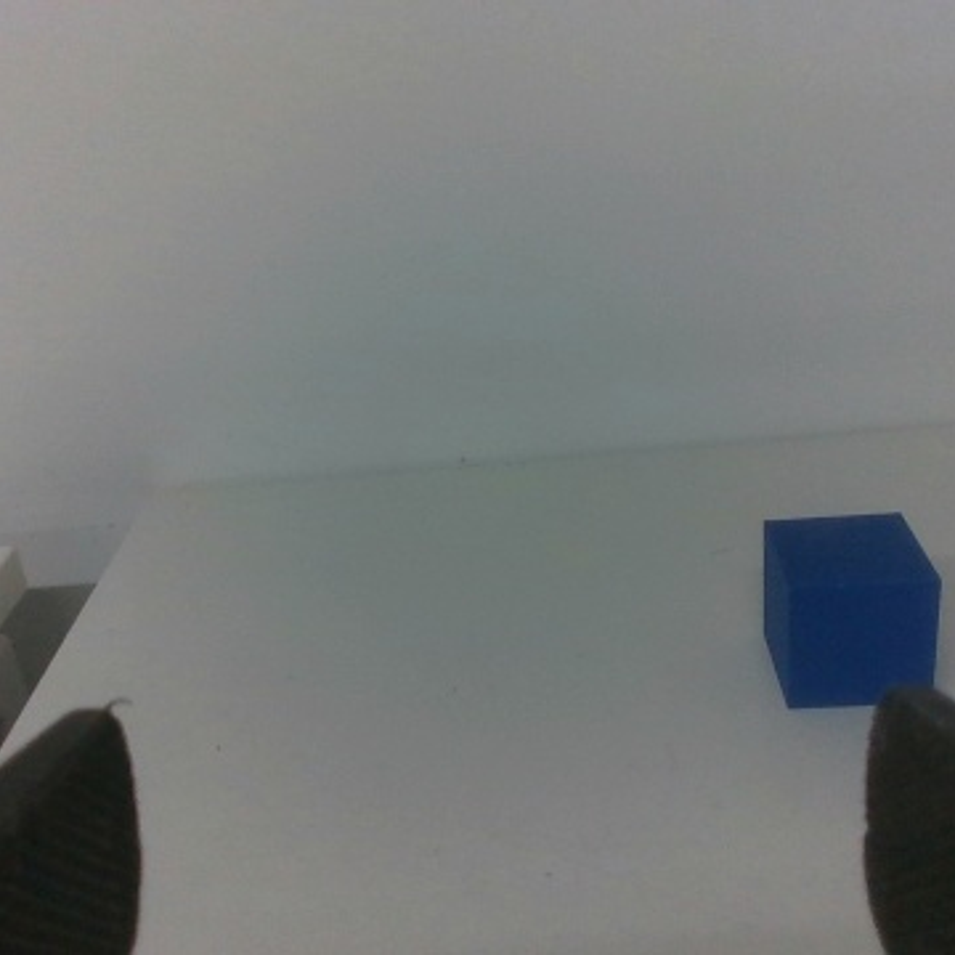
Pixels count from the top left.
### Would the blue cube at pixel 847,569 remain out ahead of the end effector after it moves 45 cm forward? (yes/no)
no

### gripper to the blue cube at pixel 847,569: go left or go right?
right

